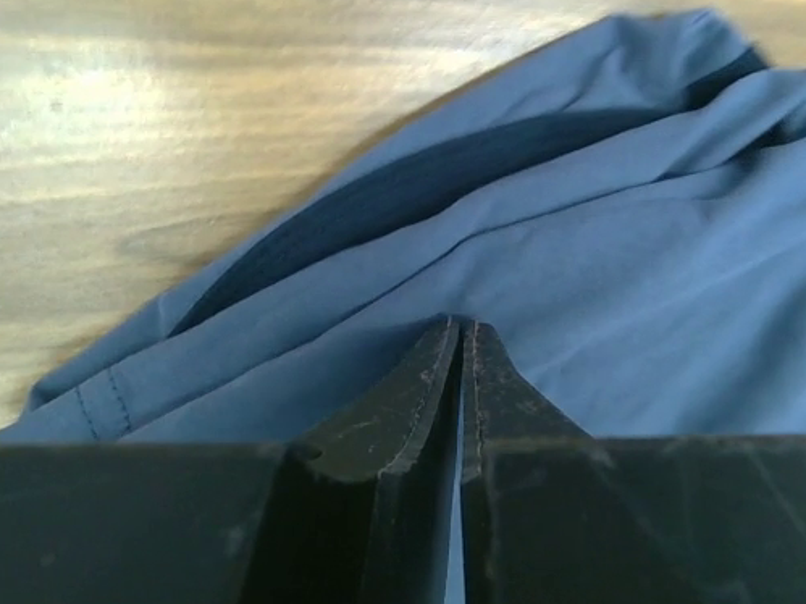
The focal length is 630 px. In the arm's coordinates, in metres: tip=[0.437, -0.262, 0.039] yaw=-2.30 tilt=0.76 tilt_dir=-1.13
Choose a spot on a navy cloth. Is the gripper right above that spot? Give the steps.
Navy cloth: pixel (642, 201)
Going straight down, the gripper lands at: (441, 311)
Offset right in the image ≈ 0.053 m
Offset up in the image ≈ 0.027 m
Image right, in the arm's axes = (cos(yaw), sin(yaw)) = (cos(-2.30), sin(-2.30)) = (-0.666, -0.746)
Image up, in the arm's axes = (-sin(yaw), cos(yaw)) = (0.746, -0.666)
Move = offset right × image right + offset up × image up = 0.053 × (-0.666, -0.746) + 0.027 × (0.746, -0.666) = (-0.015, -0.058) m
Goal = tip + move = (0.437, -0.262) + (-0.015, -0.058) = (0.422, -0.320) m
Length of the move = √((-0.015)² + (-0.058)²) = 0.060 m
Lined up (within 0.02 m)? 0.060 ≥ 0.02, so no
